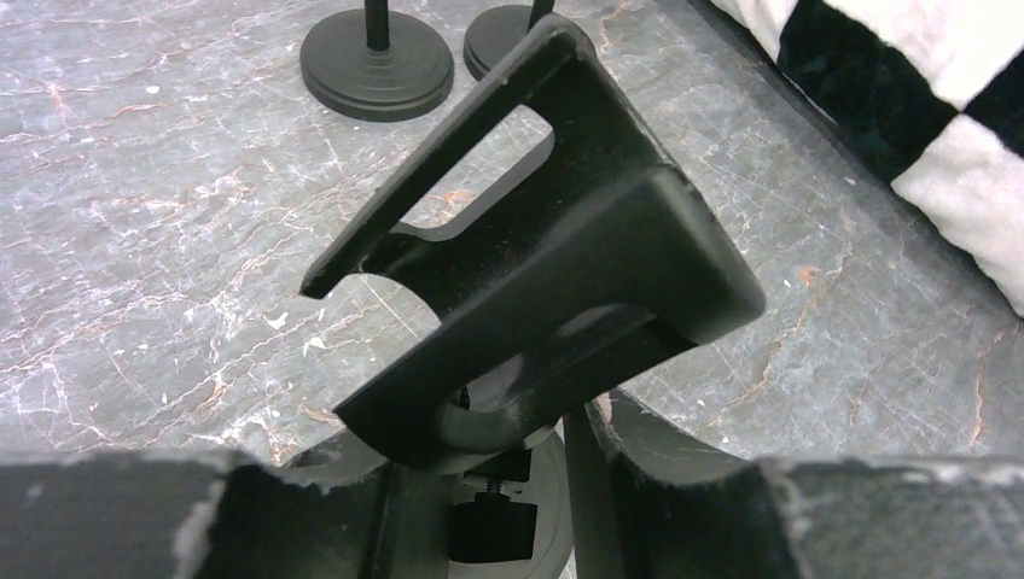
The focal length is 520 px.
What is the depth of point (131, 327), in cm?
26.8
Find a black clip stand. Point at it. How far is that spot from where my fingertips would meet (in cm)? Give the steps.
Where the fingertips would meet: pixel (513, 356), depth ≈ 14.9 cm
Black clip stand: pixel (374, 57), depth ≈ 37.6 cm
Forward = object depth - fingertip depth = 37.6 - 14.9 = 22.7 cm
Right of the fingertips ≈ -10.3 cm
Down from the fingertips ≈ -18.8 cm
Straight-line distance = √(forward² + right² + down²) = √(22.7² + (-10.3)² + (-18.8)²) = 31.2 cm
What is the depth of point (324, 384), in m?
0.27
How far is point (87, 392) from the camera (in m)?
0.25
